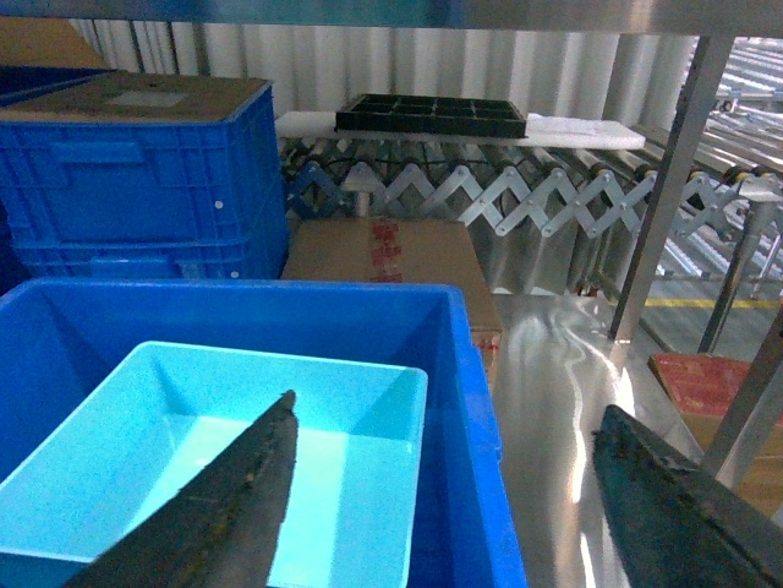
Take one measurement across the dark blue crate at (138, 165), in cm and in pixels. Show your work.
Physical size ≈ 15.7 cm
Edges: (132, 123), (149, 241)
Size in pixels = √((149 − 132)² + (241 − 123)²) = 119 px
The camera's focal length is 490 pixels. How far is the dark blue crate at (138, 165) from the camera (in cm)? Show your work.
Depth = focal length × physical size ÷ size in pixels = 490 × 15.7 ÷ 119 = 64.6 cm
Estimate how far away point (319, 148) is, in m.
1.200
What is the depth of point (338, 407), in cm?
54.8
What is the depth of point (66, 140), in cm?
60.7
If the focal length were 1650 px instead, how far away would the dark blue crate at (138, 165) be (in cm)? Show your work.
Depth = focal length × physical size ÷ size in pixels = 1650 × 15.7 ÷ 119 = 217.7 cm
